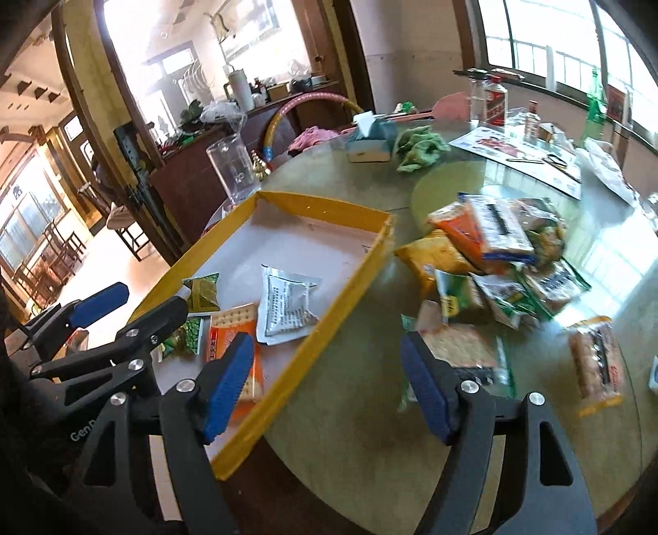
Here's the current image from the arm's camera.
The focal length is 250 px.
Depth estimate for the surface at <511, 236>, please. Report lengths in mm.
215 millimeters, roughly.
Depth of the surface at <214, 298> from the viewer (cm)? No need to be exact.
Close to 28 centimeters.
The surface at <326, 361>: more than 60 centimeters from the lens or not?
no
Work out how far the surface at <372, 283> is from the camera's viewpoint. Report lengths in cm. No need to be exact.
30 centimeters.
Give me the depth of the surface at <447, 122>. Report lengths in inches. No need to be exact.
Estimated at 23 inches.
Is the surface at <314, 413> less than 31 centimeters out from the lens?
yes
